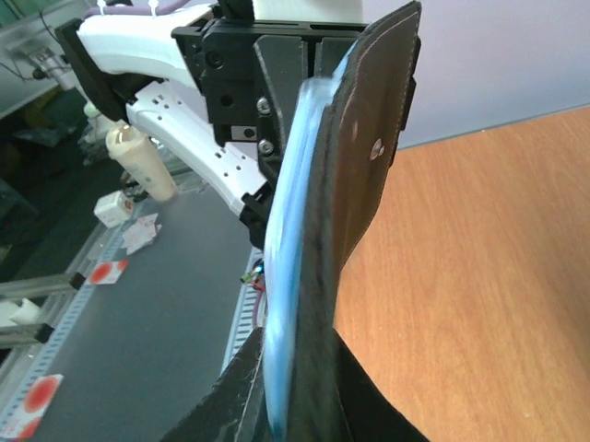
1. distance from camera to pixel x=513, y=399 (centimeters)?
Looks like 33.8 centimeters.
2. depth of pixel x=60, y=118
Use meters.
Looks like 4.875 meters.
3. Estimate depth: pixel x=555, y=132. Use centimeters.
It's roughly 56.0 centimeters from the lens.
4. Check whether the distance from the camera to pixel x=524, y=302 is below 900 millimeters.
yes
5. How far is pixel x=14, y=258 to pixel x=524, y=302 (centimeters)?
About 351.0 centimeters, straight-line.
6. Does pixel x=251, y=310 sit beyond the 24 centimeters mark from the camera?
yes
